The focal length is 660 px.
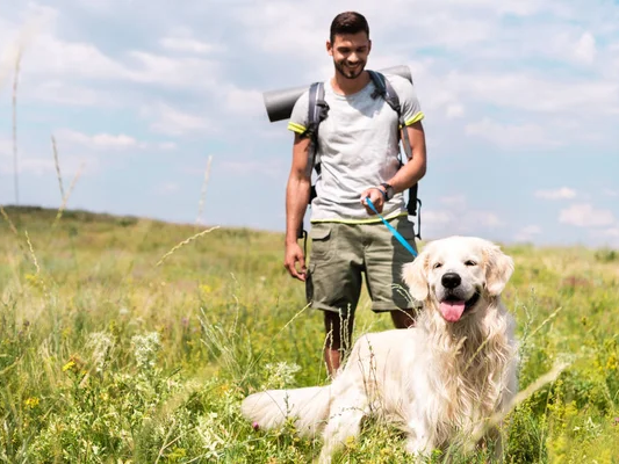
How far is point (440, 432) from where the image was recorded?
3.52 meters

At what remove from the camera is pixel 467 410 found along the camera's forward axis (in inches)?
139

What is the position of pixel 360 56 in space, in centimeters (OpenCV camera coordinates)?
(35, -120, 452)

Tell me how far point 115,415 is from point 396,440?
4.71 feet

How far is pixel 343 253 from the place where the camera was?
15.2 feet

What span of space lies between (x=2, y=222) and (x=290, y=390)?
20395mm

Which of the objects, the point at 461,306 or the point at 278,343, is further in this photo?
the point at 278,343

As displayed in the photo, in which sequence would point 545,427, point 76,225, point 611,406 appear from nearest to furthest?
point 545,427
point 611,406
point 76,225

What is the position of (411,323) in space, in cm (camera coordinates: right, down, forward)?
(76, 68, 492)

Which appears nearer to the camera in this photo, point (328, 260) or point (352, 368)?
point (352, 368)

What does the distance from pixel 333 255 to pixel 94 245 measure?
51.9ft

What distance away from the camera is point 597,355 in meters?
4.66

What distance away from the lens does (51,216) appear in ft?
63.8

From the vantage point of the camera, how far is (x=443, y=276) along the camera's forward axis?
3.35 meters

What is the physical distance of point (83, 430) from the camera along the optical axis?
2.88m

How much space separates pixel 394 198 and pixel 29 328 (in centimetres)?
254

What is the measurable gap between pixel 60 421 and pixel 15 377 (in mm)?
733

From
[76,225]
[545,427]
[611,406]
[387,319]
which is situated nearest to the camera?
[545,427]

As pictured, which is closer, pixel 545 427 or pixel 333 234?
pixel 545 427

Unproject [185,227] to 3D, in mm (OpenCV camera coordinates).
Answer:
(-4158, -137, 22056)

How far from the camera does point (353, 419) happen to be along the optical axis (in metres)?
3.57

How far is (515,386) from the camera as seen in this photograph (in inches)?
140

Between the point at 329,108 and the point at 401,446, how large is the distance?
2434 mm
